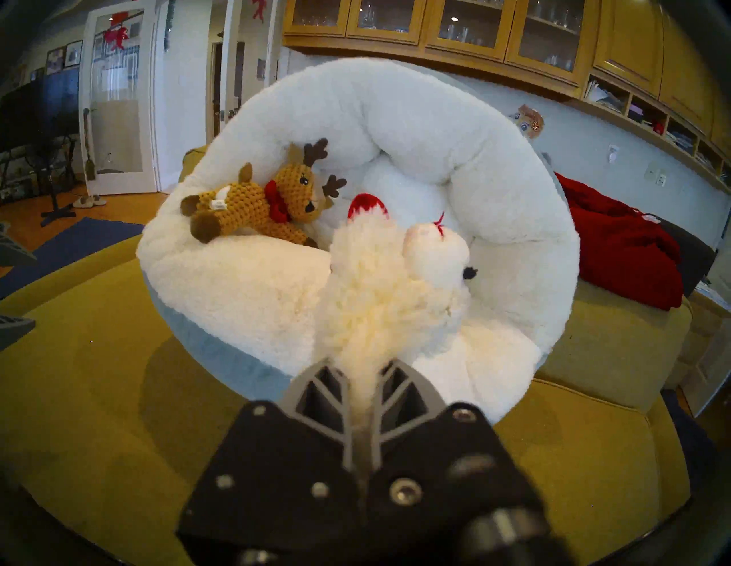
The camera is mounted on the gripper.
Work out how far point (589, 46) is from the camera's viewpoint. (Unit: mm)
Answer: About 994 millimetres.
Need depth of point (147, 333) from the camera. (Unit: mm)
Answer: About 385 millimetres.
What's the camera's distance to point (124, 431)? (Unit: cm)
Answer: About 25.9 centimetres.
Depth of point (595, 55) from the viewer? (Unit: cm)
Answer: About 100.4 centimetres.
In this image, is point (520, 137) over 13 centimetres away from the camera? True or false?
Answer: True.
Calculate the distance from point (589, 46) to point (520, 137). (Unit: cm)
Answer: About 157.1 centimetres.
